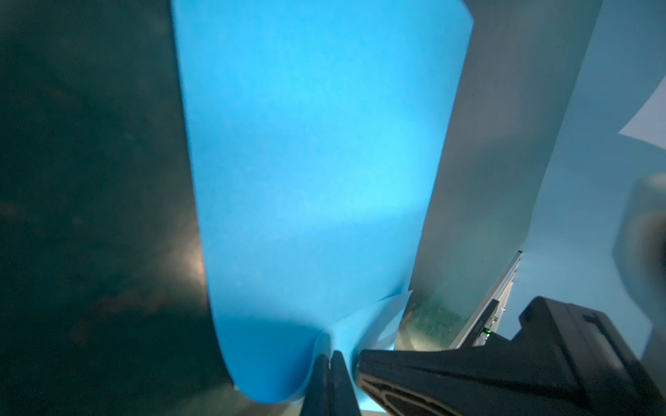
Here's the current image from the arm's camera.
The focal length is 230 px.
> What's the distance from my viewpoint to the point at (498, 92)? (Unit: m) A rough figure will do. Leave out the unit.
0.15
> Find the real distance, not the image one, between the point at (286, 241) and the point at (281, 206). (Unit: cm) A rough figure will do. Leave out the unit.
1
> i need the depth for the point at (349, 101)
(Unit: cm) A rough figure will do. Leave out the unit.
7
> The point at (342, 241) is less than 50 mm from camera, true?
No
